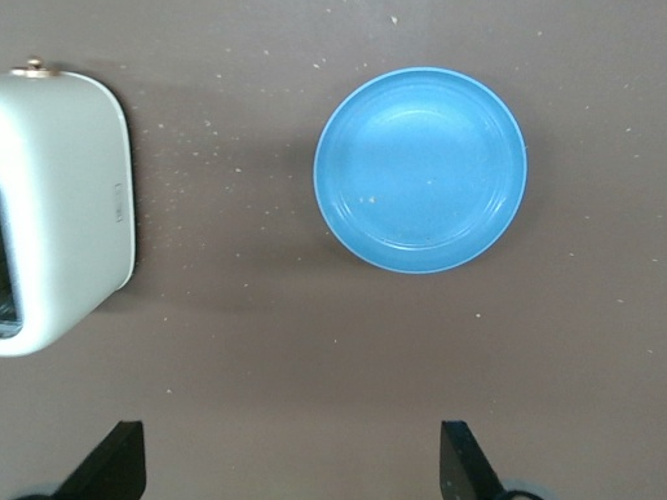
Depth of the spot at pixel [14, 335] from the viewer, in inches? I'd say 16.0 in.
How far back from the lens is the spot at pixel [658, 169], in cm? Looks like 48.1 cm.
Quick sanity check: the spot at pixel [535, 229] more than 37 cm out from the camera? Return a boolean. True
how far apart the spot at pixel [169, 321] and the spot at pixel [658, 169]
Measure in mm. Roughly 536 mm.
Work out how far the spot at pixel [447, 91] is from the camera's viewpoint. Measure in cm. Roughly 45.3 cm from the viewpoint.
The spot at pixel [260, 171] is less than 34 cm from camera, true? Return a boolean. False
